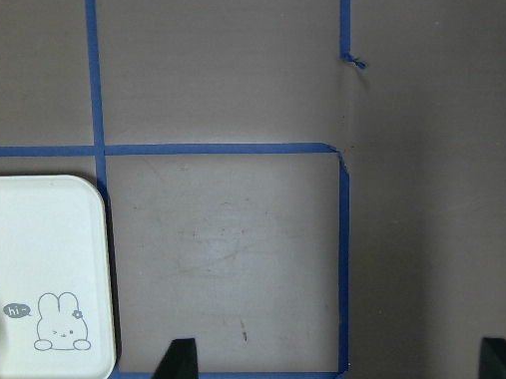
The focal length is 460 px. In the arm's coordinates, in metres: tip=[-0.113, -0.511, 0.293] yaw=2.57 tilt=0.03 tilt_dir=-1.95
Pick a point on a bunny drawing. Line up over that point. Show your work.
Bunny drawing: at (61, 326)
Going straight down, the gripper lands at: (323, 212)
Error right in the picture ≈ -0.273 m
Error up in the picture ≈ -0.115 m
Picture right, in the arm's axes = (cos(yaw), sin(yaw)) = (cos(2.57), sin(2.57)) = (-0.841, 0.541)
Picture up, in the arm's axes = (-sin(yaw), cos(yaw)) = (-0.541, -0.841)
Move = error right · picture right + error up · picture up = -0.273 · (-0.841, 0.541) + (-0.115) · (-0.541, -0.841) = (0.292, -0.051) m
Target = tip + move = (-0.113, -0.511) + (0.292, -0.051) = (0.179, -0.562) m
Length of the move = √(0.292² + (-0.051)²) = 0.296 m
Lined up to begin with (within 0.02 m)? 0.296 ≥ 0.02, so no
